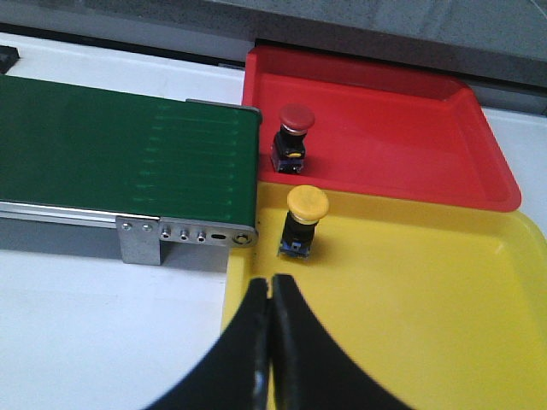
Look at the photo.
| the spot at (65, 315) depth value | 14 inches |
| the spot at (75, 42) depth (from camera) | 23 inches |
| front-most of the spot at (270, 129), the spot at (342, 272) | the spot at (342, 272) |
| depth to the spot at (532, 263) | 17 inches |
| viewer distance to the spot at (424, 80) | 24 inches |
| the spot at (337, 286) distance from lens | 16 inches |
